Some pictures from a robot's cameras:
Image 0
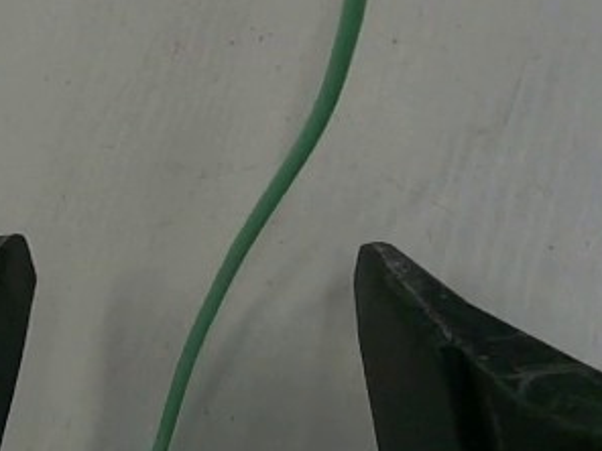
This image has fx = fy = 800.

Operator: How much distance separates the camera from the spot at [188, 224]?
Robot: 18.3 cm
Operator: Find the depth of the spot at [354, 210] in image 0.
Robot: 17.6 cm
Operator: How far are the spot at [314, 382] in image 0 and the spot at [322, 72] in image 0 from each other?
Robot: 6.9 cm
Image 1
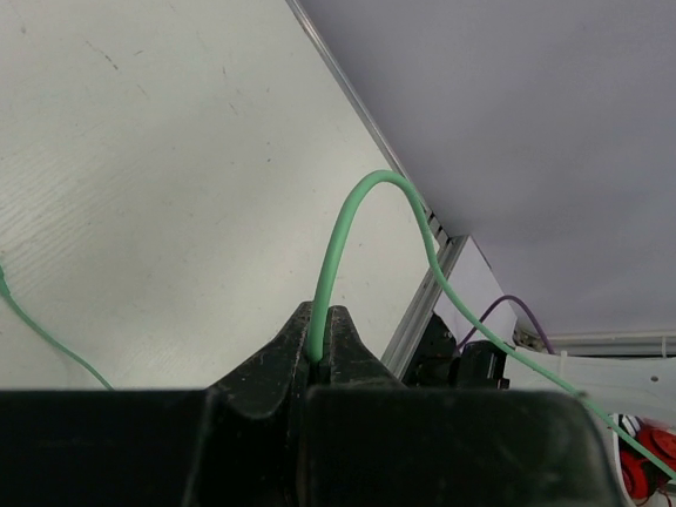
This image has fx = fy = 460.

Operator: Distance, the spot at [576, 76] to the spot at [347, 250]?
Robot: 37.0 cm
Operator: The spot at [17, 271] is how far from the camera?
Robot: 36.0 cm
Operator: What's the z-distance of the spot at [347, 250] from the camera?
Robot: 62.6 cm
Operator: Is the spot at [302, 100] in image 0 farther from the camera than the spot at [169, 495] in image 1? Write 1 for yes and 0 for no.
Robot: 1
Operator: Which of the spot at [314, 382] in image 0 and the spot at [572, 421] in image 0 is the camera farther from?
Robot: the spot at [314, 382] in image 0
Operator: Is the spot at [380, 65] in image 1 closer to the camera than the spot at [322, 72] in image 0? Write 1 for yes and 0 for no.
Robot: 0
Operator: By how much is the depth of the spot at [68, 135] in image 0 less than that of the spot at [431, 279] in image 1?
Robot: 57.7 cm
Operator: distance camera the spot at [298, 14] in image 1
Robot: 64.4 cm
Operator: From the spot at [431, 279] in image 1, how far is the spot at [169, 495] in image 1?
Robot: 75.4 cm
